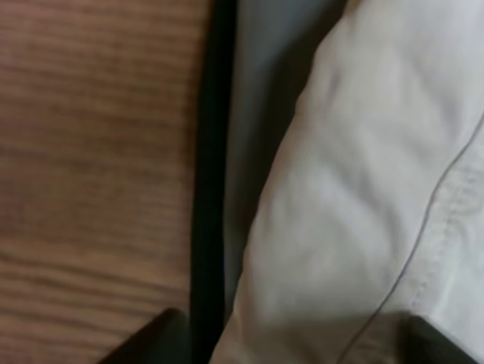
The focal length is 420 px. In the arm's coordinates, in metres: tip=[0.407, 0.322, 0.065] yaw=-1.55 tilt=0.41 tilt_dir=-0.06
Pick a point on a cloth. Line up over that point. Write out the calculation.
Cloth: at (408, 207)
Where the gripper would land: (292, 320)
Error right in the picture ~ 0.028 m
Error up in the picture ~ 0.027 m
Picture right, in the arm's axes = (cos(yaw), sin(yaw)) = (cos(-1.55), sin(-1.55)) = (0.021, -1.000)
Picture up, in the arm's axes = (-sin(yaw), cos(yaw)) = (1.000, 0.021)
Move = error right * picture right + error up * picture up = 0.028 * (0.021, -1.000) + 0.027 * (1.000, 0.021) = (0.028, -0.027) m
Goal = tip + move = (0.407, 0.322) + (0.028, -0.027) = (0.435, 0.295) m
Length of the move = sqrt(0.028**2 + (-0.027)**2) = 0.039 m
Lined up already (within 0.02 m)? 0.039 >= 0.02, so no
